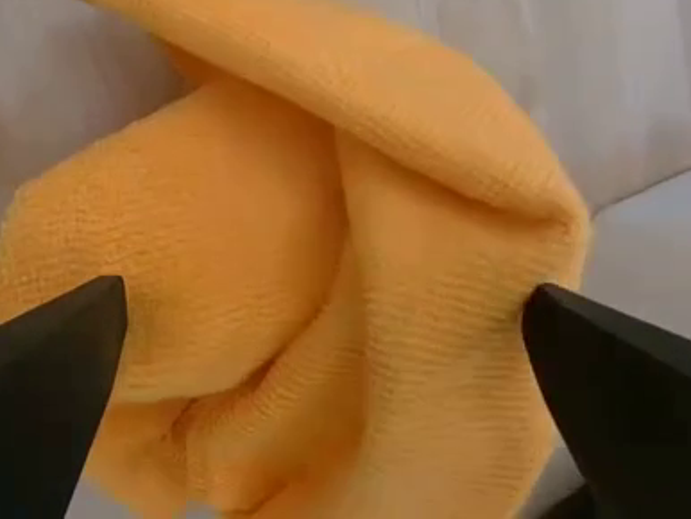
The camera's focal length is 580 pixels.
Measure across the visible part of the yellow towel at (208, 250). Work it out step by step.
True span ≈ 9.8 cm
Endpoints: (14, 200), (518, 331)
Span in pixels = √((518 - 14)² + (331 - 200)²) = 521 px
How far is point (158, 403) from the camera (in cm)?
12.9
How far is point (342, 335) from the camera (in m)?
0.115
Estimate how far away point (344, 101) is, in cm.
10.3
